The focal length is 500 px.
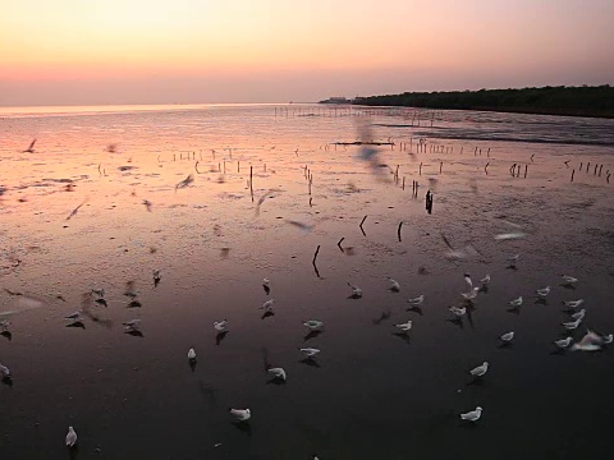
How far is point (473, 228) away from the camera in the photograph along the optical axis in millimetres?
11509

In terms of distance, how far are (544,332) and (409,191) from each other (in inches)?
389

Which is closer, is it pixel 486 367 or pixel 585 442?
pixel 585 442

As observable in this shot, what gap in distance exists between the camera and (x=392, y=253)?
968cm

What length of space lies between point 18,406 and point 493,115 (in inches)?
2830

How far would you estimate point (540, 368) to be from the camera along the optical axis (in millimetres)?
5675

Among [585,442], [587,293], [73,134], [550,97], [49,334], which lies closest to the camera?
[585,442]

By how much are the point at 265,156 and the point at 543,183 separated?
13.4 metres

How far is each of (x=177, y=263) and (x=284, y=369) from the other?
4.08 metres

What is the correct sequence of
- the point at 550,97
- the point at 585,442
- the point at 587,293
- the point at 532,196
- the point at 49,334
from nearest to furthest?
the point at 585,442, the point at 49,334, the point at 587,293, the point at 532,196, the point at 550,97

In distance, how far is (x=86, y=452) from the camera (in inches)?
172

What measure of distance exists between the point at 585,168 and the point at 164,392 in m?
20.8

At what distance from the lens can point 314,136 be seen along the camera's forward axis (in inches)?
1551

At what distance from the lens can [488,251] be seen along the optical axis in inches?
386

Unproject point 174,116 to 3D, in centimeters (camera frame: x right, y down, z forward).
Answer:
(-2081, -1781, 7879)

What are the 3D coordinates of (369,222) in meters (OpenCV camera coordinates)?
(1.48, -0.17, 11.93)

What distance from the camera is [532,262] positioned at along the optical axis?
9124mm

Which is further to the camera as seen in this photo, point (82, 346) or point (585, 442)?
point (82, 346)

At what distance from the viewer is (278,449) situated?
14.5 ft

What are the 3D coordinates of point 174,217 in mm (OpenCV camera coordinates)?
(-3300, -304, 12495)

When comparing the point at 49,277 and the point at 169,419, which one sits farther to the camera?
the point at 49,277

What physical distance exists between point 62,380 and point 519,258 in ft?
25.5

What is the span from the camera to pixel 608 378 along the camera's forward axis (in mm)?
5466
